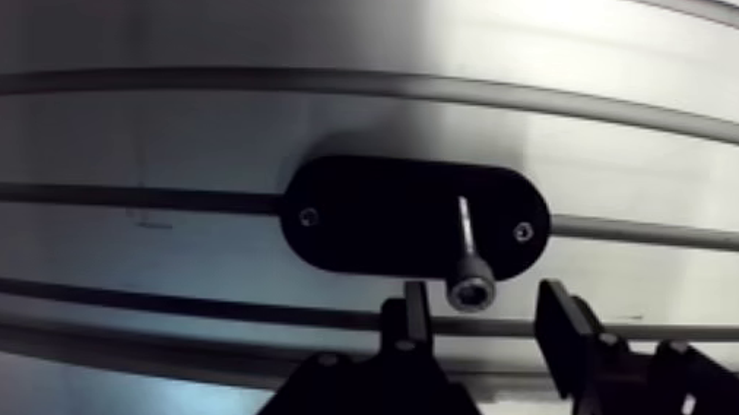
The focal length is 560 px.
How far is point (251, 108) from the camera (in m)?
0.203
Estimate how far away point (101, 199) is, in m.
0.220
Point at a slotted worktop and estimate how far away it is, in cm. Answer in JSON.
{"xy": [135, 136], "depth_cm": 20.7}
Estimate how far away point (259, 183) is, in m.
0.215
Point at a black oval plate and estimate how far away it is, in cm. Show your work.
Position in the image: (367, 218)
Edge pixels: (280, 208), (550, 229)
Size in pixels = √((550 - 280)² + (229 - 208)²) = 271 px
Actual size ≈ 10.4 cm
Distance = focal length × actual size / size in pixels = 560 × 10.4 / 271 = 21.5 cm
